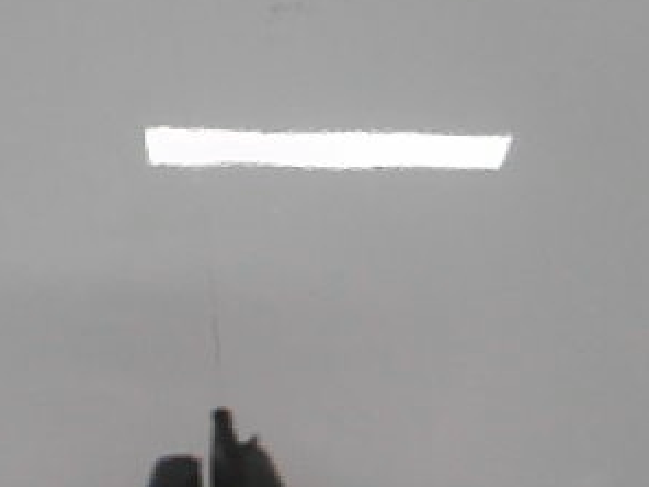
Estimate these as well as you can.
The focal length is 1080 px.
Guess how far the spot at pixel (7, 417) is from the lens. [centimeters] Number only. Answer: 29.1
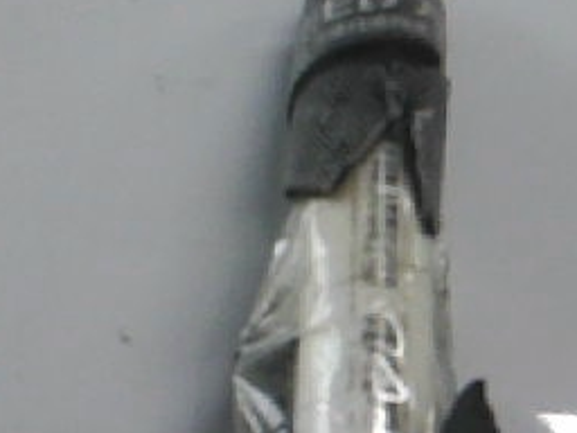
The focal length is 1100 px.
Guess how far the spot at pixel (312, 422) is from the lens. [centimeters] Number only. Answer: 11.7
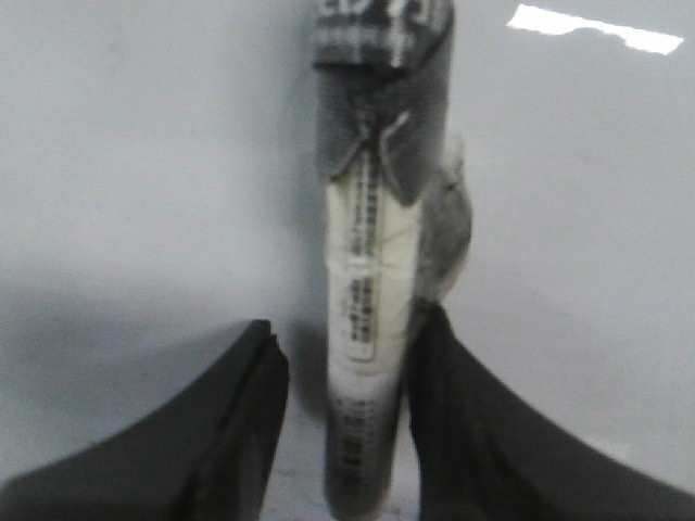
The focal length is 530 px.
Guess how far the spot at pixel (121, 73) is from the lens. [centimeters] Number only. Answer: 11.0
